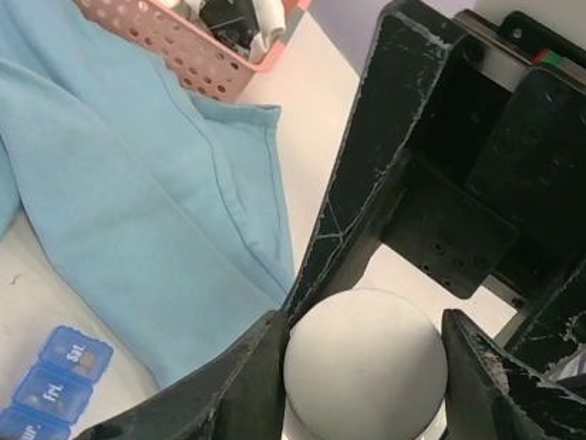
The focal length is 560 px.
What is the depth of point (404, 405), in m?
0.124
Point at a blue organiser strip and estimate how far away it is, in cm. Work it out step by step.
Location: (53, 396)
Edges: (27, 373), (84, 408)
Span in pixels = √((84 - 27)² + (408 - 373)²) = 67 px
True span ≈ 3.9 cm
Distance from the camera = focal length · true span / span in pixels = 560 · 3.9 / 67 = 32.6 cm
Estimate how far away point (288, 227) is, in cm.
53.4
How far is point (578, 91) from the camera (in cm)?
13.0
